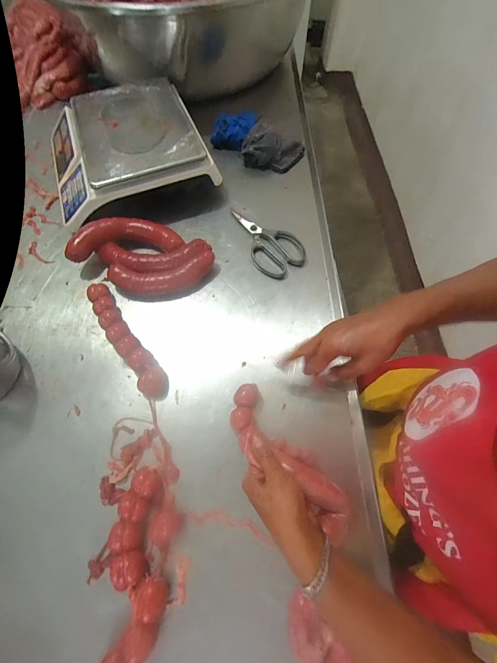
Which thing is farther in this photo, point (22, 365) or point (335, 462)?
point (22, 365)

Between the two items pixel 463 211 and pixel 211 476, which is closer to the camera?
pixel 211 476

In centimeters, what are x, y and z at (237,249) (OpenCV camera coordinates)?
(-2.3, -16.4, 57.2)

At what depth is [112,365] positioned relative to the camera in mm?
479

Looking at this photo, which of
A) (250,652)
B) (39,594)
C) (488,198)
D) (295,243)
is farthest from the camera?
(488,198)

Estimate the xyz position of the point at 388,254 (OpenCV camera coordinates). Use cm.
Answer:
(77.7, -42.7, 159.3)

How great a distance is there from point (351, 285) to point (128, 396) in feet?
4.879

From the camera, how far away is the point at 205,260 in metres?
0.533

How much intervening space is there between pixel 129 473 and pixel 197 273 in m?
0.342

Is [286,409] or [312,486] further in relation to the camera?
[286,409]

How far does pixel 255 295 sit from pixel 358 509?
36.8 cm

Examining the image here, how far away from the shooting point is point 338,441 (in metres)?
0.427

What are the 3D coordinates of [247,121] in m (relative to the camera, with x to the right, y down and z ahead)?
(-0.003, -0.500, 0.682)

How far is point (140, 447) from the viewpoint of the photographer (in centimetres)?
41.9

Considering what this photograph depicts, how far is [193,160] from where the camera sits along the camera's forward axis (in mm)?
561

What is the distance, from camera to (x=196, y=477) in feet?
1.343

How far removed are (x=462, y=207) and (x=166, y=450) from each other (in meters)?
1.434

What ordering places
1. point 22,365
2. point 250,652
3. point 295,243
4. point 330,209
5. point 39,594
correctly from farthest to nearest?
point 330,209 → point 295,243 → point 22,365 → point 39,594 → point 250,652

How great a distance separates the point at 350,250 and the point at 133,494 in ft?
5.507

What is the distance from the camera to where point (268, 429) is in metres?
0.432

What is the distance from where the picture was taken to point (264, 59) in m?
0.822

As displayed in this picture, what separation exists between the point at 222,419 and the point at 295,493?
160 mm

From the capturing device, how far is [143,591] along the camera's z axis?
336 millimetres
